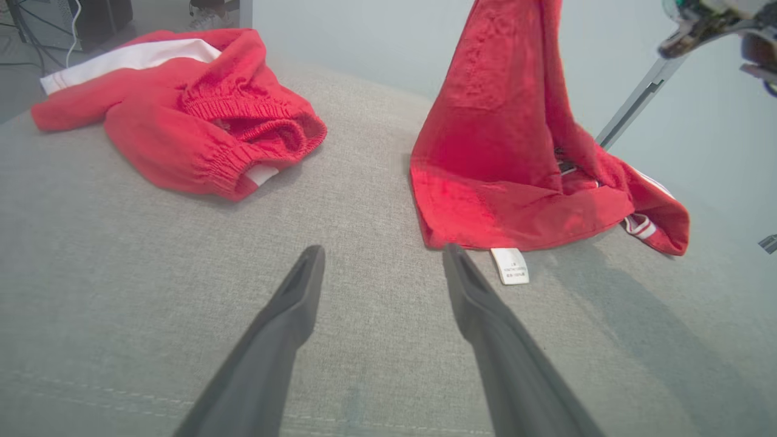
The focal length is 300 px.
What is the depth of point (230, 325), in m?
0.16
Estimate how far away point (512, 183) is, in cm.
28.1
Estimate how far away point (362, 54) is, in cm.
72.4
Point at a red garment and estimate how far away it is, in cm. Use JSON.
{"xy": [498, 201], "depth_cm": 27.4}
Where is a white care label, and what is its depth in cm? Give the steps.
Position in the image: (511, 263)
Opposite edges: (505, 248), (517, 284)
Apparent size = √((517 − 505)² + (284 − 248)²) = 38 px
Real size ≈ 3.1 cm
Depth = focal length × real size / apparent size = 300 × 3.1 / 38 = 24.5 cm
